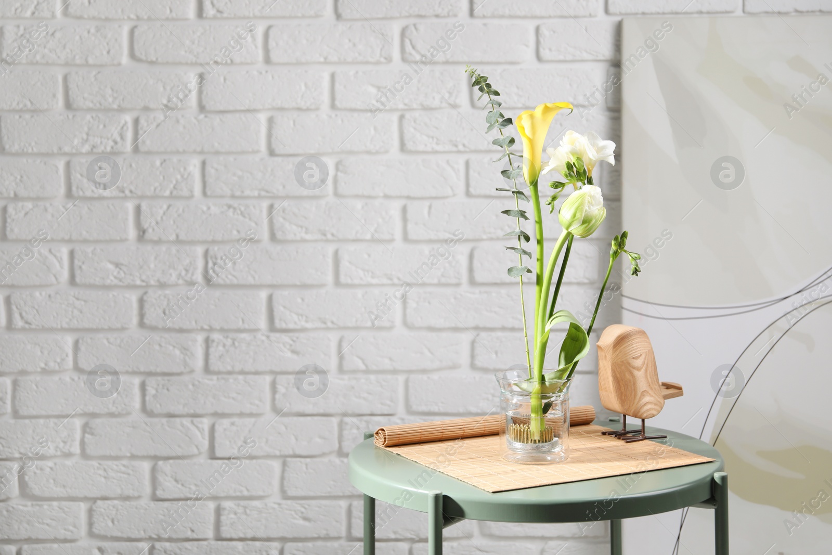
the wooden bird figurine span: 0.148 meters
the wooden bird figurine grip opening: 0.099 meters
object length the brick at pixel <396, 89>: 0.193 meters
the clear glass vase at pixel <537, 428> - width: 0.085 meters
